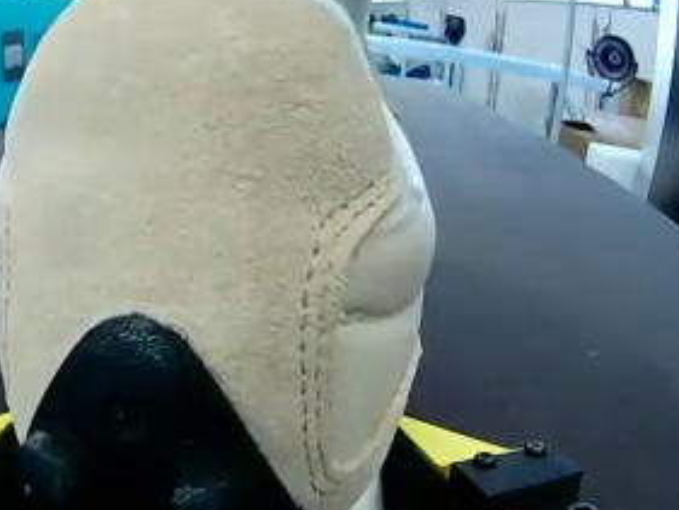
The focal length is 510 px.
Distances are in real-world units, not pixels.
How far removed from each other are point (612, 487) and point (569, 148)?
6.962ft

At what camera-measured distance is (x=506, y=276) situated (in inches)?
10.38

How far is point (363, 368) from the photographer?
7.0cm

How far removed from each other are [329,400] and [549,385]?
0.490ft

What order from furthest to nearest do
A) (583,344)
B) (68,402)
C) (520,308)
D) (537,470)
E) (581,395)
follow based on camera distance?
(520,308), (583,344), (581,395), (537,470), (68,402)

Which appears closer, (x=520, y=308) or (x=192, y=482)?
(x=192, y=482)

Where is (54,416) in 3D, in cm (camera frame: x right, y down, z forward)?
(-3.5, 2.2, 5.6)

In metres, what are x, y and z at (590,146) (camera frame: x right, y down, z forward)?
(1.010, -0.396, 1.808)

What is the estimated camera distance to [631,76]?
2512mm

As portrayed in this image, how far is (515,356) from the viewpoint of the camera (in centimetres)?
20.0

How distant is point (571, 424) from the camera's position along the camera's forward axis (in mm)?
166

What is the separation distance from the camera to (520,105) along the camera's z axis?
4.23 m

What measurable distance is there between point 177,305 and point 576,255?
29.8 centimetres

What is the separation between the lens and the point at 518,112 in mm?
4278

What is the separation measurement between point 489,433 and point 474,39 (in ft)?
18.32

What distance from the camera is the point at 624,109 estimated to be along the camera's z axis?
2500mm

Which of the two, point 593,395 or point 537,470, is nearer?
point 537,470

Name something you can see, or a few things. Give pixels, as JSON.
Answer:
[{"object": "shoe", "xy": [201, 194]}]
